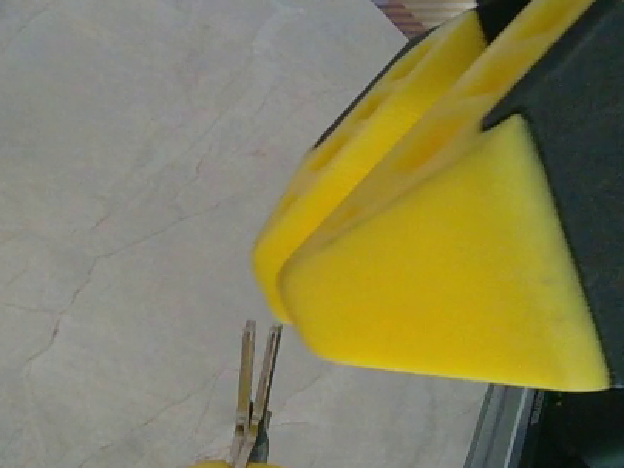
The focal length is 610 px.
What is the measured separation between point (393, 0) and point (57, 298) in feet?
1.644

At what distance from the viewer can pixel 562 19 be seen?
7.9 centimetres

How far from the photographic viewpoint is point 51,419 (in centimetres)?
24.6

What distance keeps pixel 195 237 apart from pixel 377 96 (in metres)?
0.234

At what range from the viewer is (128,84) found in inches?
14.20

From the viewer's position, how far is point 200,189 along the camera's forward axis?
0.356 metres

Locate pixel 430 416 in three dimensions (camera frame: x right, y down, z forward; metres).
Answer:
(0.073, 0.114, 0.383)

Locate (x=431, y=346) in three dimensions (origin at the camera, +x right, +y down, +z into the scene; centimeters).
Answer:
(1.5, 1.4, 7.8)

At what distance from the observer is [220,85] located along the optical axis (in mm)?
408

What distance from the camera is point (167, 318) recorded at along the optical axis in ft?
0.994

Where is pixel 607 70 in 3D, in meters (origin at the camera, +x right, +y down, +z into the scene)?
(0.030, -0.017, 0.068)

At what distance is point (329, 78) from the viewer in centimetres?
48.7

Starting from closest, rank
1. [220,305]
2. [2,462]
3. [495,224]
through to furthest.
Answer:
[495,224] < [2,462] < [220,305]

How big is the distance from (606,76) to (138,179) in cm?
29.4

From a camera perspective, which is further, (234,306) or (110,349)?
(234,306)

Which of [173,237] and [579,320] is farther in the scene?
[173,237]

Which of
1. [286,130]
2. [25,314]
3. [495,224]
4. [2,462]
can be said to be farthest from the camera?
[286,130]

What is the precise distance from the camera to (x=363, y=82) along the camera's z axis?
51.0 centimetres

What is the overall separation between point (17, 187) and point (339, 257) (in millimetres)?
256

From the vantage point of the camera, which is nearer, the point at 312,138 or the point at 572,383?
the point at 572,383

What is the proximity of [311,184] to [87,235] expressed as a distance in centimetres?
22.1

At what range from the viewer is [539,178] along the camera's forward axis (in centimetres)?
6.7
